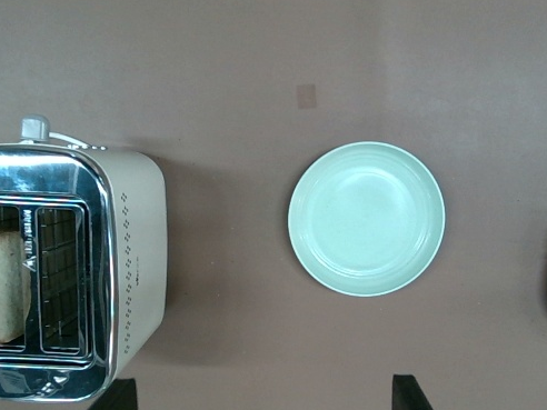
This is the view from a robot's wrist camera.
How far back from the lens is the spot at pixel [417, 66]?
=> 21.3in.
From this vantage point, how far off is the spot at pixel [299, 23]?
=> 21.4in.
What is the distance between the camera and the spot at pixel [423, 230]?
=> 21.5in.
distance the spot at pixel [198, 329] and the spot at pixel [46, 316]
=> 8.6in.
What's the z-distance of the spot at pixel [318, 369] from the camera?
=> 23.2in.
